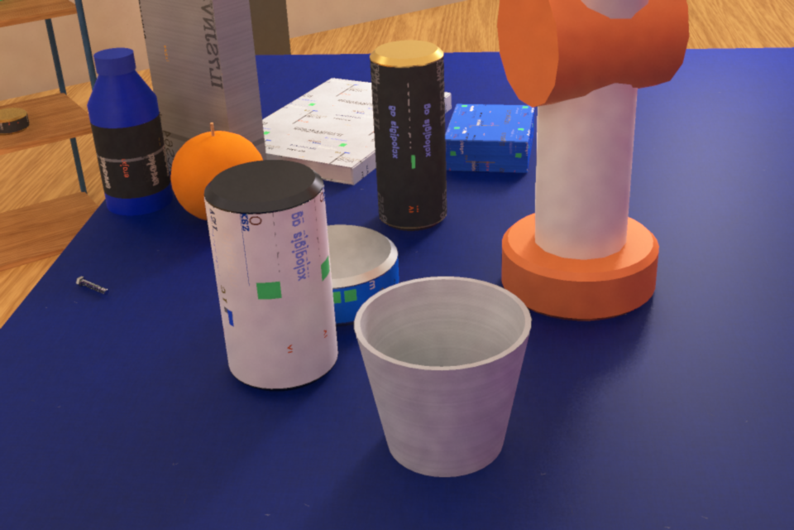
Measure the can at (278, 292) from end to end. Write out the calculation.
Physical size ≈ 13.3 cm
Opposite edges: (259, 161), (292, 389)
Size in the image = √((292 - 259)² + (389 - 161)²) = 230 px
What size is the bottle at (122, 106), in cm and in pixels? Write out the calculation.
Physical size ≈ 13.1 cm
Opposite edges: (112, 48), (141, 213)
Size in the image = √((141 - 112)² + (213 - 48)²) = 168 px
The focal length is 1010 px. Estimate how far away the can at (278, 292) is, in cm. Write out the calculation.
Distance = focal length × physical size / size in the image = 1010 × 13.3 / 230 = 58.4 cm
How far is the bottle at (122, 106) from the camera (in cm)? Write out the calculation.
Distance = focal length × physical size / size in the image = 1010 × 13.1 / 168 = 78.8 cm
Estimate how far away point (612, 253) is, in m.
0.651
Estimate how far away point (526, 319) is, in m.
0.510
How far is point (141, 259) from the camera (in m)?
0.748
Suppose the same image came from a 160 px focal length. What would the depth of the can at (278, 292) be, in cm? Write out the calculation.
Distance = focal length × physical size / size in the image = 160 × 13.3 / 230 = 9.3 cm
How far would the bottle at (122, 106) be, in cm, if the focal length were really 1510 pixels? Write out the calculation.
Distance = focal length × physical size / size in the image = 1510 × 13.1 / 168 = 117.7 cm
